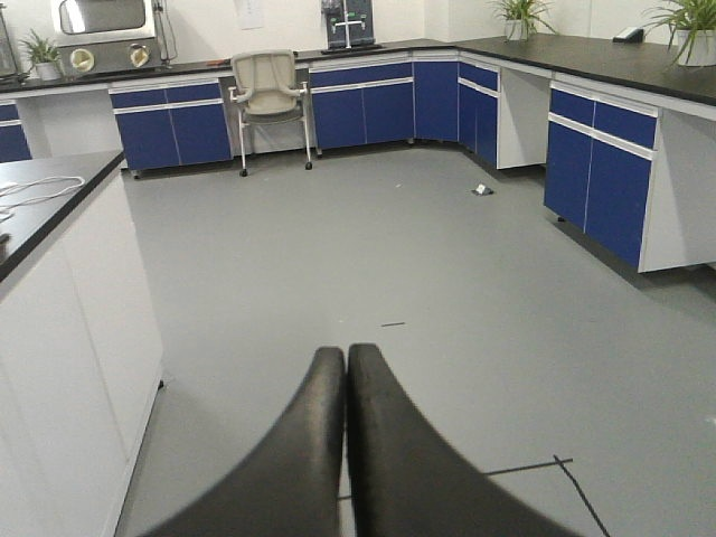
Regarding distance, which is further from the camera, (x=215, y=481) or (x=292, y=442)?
(x=215, y=481)

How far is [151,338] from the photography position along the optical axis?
1.74 metres

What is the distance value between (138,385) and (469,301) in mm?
1234

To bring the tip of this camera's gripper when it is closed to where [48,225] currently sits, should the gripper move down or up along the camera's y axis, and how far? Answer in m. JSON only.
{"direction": "up", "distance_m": 0.061}

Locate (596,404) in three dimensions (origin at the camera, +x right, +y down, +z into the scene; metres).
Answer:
(0.711, 0.464, 1.575)

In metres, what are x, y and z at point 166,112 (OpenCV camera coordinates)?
(-1.307, -0.937, 4.007)

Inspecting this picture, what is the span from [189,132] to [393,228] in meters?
1.99

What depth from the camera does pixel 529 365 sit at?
175.9cm

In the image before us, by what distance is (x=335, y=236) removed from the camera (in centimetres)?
286.6

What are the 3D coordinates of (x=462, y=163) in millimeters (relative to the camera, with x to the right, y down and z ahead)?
(804, -539, 3819)

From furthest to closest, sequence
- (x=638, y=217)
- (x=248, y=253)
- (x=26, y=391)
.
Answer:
(x=248, y=253), (x=638, y=217), (x=26, y=391)

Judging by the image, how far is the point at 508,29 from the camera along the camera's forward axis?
3.61 m

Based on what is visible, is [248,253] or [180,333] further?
[248,253]

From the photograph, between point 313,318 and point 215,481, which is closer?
point 215,481

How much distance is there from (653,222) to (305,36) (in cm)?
332.9

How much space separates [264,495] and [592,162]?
2437 millimetres

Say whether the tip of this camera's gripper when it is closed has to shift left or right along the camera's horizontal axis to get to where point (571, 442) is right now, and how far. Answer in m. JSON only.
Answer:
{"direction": "right", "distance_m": 0.589}

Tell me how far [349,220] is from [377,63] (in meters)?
1.56

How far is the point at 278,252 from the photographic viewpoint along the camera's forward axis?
9.025 ft

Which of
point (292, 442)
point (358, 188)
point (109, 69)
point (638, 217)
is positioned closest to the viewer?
point (292, 442)

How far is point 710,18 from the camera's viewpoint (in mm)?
1965

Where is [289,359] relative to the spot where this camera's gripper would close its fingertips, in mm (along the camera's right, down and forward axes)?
(-198, 379, 1782)

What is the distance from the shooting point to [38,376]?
101.7cm

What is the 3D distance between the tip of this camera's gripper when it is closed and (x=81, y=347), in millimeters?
1252

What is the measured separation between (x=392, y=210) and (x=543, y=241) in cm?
87.5

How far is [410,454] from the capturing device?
0.07 meters

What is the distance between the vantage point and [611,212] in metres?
2.19
